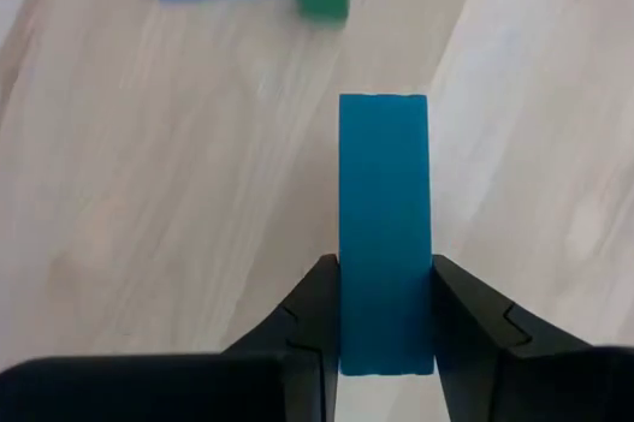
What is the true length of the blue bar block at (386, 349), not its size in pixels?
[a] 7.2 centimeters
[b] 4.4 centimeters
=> [a] 7.2 centimeters
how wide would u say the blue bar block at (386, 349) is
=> 2.3 centimeters
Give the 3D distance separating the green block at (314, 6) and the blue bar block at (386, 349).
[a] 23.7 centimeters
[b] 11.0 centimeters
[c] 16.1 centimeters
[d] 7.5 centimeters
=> [c] 16.1 centimeters
